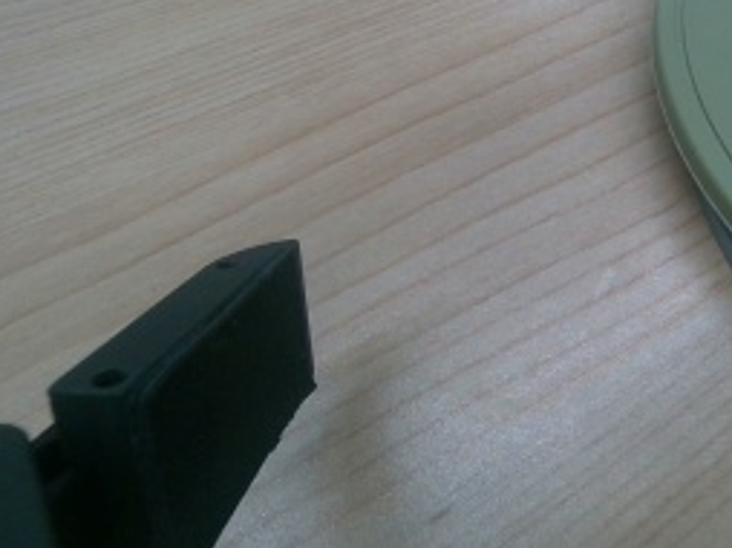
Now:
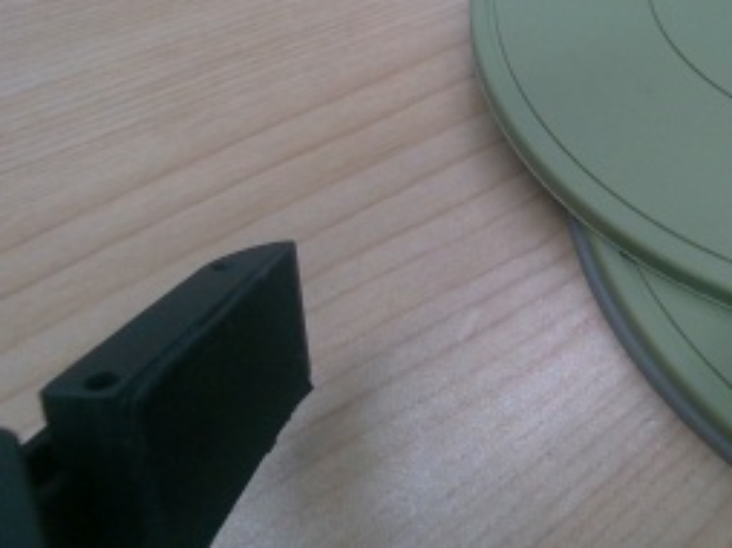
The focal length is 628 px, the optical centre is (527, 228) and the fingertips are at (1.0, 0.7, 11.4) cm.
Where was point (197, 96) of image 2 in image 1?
[327, 61]
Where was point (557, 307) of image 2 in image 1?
[690, 268]
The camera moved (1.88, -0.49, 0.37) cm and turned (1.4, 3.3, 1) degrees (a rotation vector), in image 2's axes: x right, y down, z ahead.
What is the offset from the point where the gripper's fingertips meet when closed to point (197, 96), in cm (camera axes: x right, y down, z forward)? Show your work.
Same point in image 1: (327, 61)
Lens distortion: small
Without the rotation = (327, 61) rotated by (-1.4, -3.3, -1) degrees = (285, 78)
Shift in x = 285 - 197 = 88 px
Pixels from centre = 285 - 527 = -242 px
Depth = (focal length × move right - pixels from centre × move ahead) / shift = (628 × 1.88 - (-242) × 0.37) / 88 = (1180.64 - (-89.54)) / 88 = 1270.18 / 88 = 14.4 cm
Right of the camera = (x - centre x) × depth / focal length = (197 - 527) × 14.4 / 628 = -7.6 cm
Down from the camera = (y - centre y) × depth / focal length = (96 - 228) × 14.4 / 628 = -3.0 cm
From the fingertips = (right, down, depth) - fingertips = (-7.6, -3.0, 14.4) - (1.0, 0.7, 11.4) = (-8.6, -3.7, 3.0) cm
Between the fingers? no
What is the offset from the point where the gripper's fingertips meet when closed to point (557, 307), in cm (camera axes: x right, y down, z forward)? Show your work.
Same point in image 1: (690, 268)
Lens distortion: small
Without the rotation = (690, 268) rotated by (-1.4, -3.3, -1) degrees = (653, 280)
Shift in x = 653 - 557 = 96 px
Pixels from centre = 653 - 527 = 126 px
Depth = (focal length × move right - pixels from centre × move ahead) / shift = (628 × 1.88 - 126 × 0.37) / 96 = (1180.64 - 46.62) / 96 = 1134.02 / 96 = 11.8 cm
Right of the camera = (x - centre x) × depth / focal length = (557 - 527) × 11.8 / 628 = 0.6 cm
Down from the camera = (y - centre y) × depth / focal length = (307 - 228) × 11.8 / 628 = 1.5 cm
From the fingertips = (right, down, depth) - fingertips = (0.6, 1.5, 11.8) - (1.0, 0.7, 11.4) = (-0.4, 0.8, 0.4) cm
Between the fingers? yes
